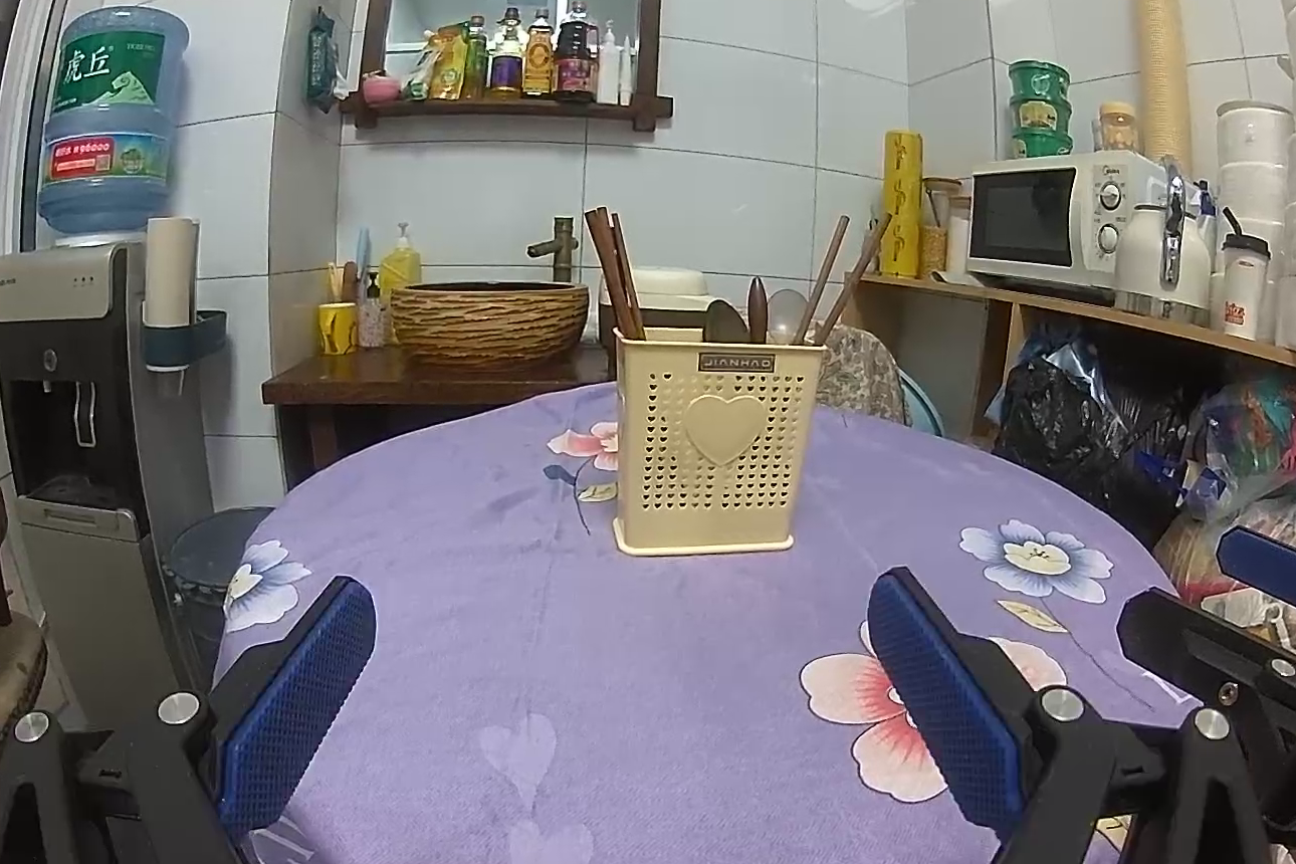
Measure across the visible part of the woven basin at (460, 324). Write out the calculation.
Real size ≈ 14.1 cm
Edge pixels: (489, 283), (490, 367)
Size in pixels = √((490 − 489)² + (367 − 283)²) = 84 px
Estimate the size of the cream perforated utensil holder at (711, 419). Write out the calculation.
Real size ≈ 13.0 cm
Edge pixels: (619, 445), (804, 454)
Size in pixels = √((804 − 619)² + (454 − 445)²) = 185 px
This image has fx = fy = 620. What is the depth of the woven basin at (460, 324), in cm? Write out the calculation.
Distance from the camera = focal length × real size ÷ size in pixels = 620 × 14.1 ÷ 84 = 104.1 cm
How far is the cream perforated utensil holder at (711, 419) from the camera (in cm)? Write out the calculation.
Distance from the camera = focal length × real size ÷ size in pixels = 620 × 13.0 ÷ 185 = 43.6 cm
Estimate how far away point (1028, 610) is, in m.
0.334
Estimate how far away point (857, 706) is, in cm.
26.7
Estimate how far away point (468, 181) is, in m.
1.320
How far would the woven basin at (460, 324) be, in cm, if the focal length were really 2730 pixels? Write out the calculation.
Distance from the camera = focal length × real size ÷ size in pixels = 2730 × 14.1 ÷ 84 = 458.2 cm
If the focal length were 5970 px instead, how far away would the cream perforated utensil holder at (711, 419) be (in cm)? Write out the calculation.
Distance from the camera = focal length × real size ÷ size in pixels = 5970 × 13.0 ÷ 185 = 419.5 cm
